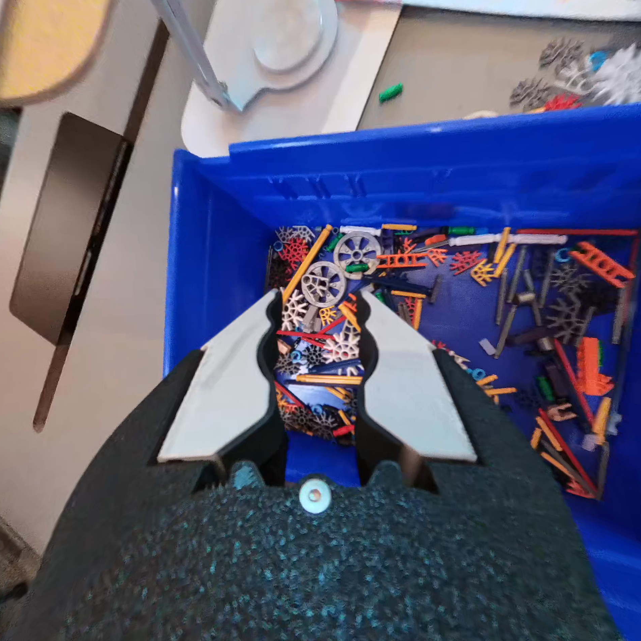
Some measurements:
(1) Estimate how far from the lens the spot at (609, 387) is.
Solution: 18.0 centimeters
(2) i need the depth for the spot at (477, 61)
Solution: 19.9 centimeters
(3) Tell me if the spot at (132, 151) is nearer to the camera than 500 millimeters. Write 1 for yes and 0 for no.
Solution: 1
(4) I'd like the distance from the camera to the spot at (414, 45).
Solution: 21.0 centimeters
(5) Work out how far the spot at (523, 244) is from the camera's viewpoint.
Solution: 19.4 centimeters
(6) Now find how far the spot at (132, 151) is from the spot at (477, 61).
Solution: 32.5 centimeters
